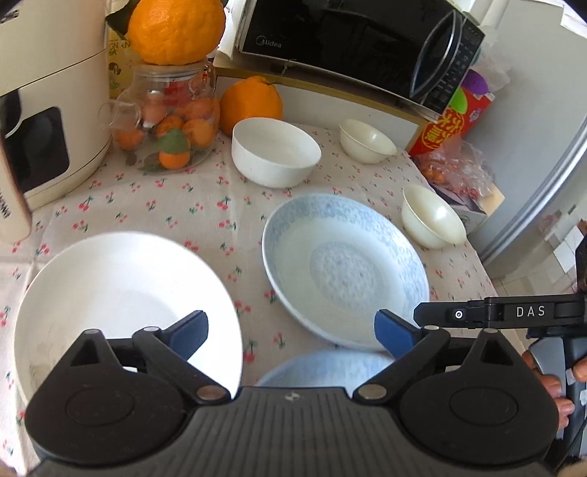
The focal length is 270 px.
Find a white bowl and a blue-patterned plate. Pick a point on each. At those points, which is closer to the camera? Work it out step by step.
White bowl: at (274, 154), depth ≈ 34.5 cm
Blue-patterned plate: at (345, 272), depth ≈ 27.0 cm
Comparison: 27.0 < 34.5
Closer to the camera: blue-patterned plate
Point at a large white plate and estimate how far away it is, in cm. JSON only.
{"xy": [120, 294], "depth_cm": 18.4}
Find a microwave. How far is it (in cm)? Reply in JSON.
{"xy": [359, 48], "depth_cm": 35.8}
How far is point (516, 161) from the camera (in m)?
0.624
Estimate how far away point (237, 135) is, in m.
0.305
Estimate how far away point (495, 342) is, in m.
0.075
